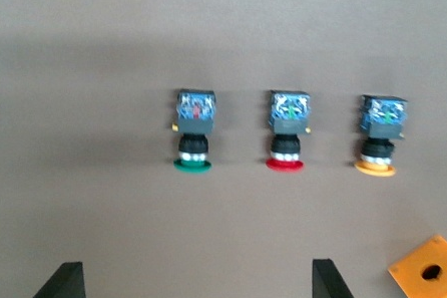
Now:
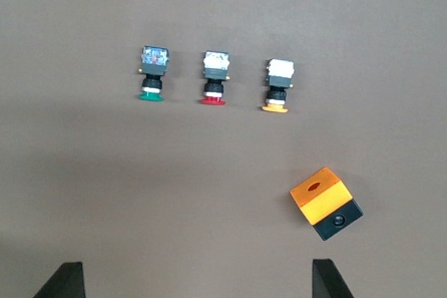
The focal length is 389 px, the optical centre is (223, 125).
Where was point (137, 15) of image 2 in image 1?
[164, 41]
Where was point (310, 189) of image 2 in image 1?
[426, 275]
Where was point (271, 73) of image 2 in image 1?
[371, 120]
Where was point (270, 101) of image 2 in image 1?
[368, 160]
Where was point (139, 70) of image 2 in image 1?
[173, 127]
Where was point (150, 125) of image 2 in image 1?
[192, 199]
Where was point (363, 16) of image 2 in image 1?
out of view
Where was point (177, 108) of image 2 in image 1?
[230, 173]
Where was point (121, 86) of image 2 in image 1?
[146, 147]
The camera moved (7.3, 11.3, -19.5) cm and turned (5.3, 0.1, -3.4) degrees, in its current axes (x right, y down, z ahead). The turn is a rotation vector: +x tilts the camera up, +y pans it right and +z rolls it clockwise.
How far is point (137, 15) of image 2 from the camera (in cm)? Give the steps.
Same point in image 1: (164, 41)
Lens distortion: small
Corrected for the turn = (164, 41) rotated by (-5.3, -0.1, 3.4) degrees = (168, 75)
Shift in y = 75 − 15 = 60 px
Pixels from centre = 75 − 125 = -50 px
Depth = (focal length × move down − pixels from centre × move ahead) ÷ shift = (389 × 11.3 − (-50) × (-19.5)) ÷ 60 = (4395.7 − 975) ÷ 60 = 3420.7 ÷ 60 = 57.0 cm
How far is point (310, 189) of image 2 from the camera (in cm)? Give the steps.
Same point in image 1: (426, 275)
Lens distortion: small
Corrected for the turn = (426, 275) rotated by (-5.3, -0.1, 3.4) degrees = (423, 330)
Shift in y = 330 − 189 = 141 px
Pixels from centre = 330 − 125 = 205 px
Depth = (focal length × move down − pixels from centre × move ahead) ÷ shift = (389 × 11.3 − 205 × (-19.5)) ÷ 141 = (4395.7 − (-3997.5)) ÷ 141 = 8393.2 ÷ 141 = 59.5 cm
